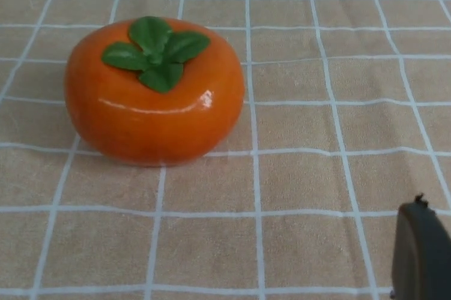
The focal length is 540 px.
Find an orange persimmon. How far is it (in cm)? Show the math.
Position in the image: (153, 92)
Edges: (65, 96), (244, 86)
Apparent size = √((244 - 65)² + (96 - 86)²) = 179 px
Actual size ≈ 8.7 cm
Depth = focal length · actual size / apparent size = 540 · 8.7 / 179 = 26.2 cm
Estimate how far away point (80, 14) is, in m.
0.393
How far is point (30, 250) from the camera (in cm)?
24.9
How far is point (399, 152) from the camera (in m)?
0.297
